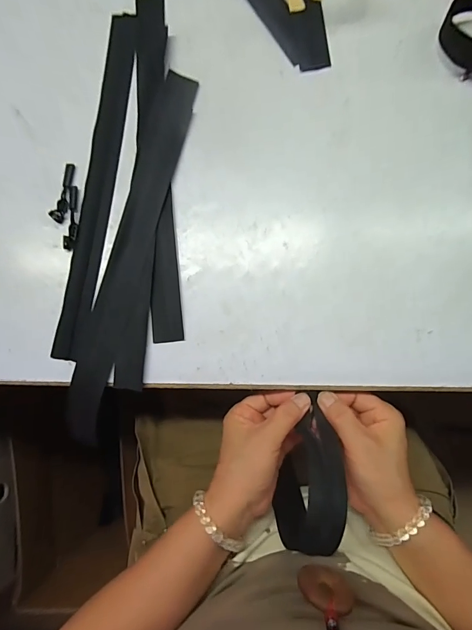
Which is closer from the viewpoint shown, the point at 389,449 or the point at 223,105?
the point at 389,449

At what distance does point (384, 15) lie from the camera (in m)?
0.354

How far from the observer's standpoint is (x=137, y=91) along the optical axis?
38.2 centimetres

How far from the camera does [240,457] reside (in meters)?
0.307

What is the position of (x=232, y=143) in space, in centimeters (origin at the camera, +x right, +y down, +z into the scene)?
(-0.2, -16.8, 36.7)

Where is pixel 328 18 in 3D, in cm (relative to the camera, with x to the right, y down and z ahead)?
(9.1, -28.4, 36.2)

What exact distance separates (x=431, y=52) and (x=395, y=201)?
5.60 inches

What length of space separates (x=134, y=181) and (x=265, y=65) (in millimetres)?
173

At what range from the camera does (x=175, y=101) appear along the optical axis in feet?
1.219

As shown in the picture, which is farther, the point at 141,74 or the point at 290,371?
the point at 141,74

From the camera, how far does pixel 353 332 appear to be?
0.336 metres

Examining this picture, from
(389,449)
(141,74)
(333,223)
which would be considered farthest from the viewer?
(141,74)

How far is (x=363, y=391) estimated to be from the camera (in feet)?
1.114

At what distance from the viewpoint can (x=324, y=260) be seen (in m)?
0.339

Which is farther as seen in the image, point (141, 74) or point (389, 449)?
point (141, 74)

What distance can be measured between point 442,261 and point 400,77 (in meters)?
0.178

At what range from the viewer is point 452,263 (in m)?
0.330

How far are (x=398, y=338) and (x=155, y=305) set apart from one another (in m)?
0.231

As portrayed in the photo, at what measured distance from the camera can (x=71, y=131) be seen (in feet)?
1.253

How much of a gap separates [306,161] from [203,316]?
0.179 m

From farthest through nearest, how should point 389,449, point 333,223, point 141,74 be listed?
point 141,74, point 333,223, point 389,449

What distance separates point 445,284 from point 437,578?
24.7 cm

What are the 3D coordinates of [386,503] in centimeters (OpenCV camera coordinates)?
(12.5, 15.6, 28.8)
